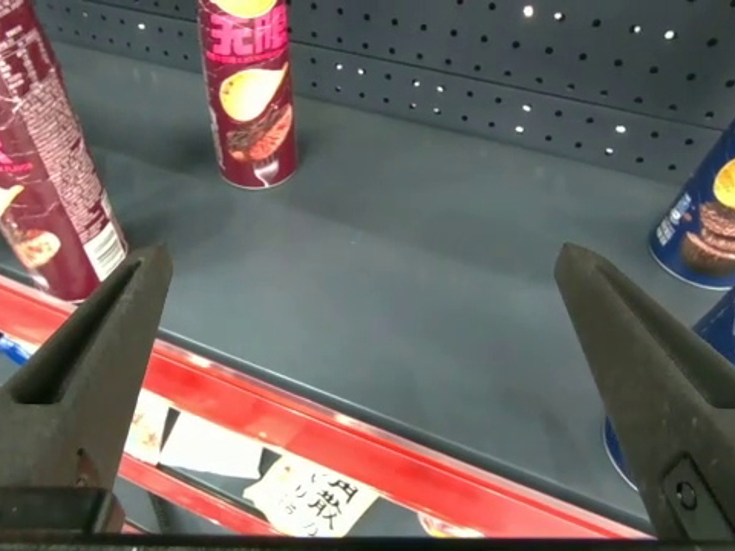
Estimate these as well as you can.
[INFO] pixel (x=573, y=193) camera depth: 42.3cm
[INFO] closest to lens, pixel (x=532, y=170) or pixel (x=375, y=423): Pixel (x=375, y=423)
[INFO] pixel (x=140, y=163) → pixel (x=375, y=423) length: 30.1cm
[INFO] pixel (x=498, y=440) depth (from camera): 27.7cm
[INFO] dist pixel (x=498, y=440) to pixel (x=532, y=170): 25.0cm
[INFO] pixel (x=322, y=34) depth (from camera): 44.7cm
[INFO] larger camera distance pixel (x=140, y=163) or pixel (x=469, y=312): Pixel (x=140, y=163)
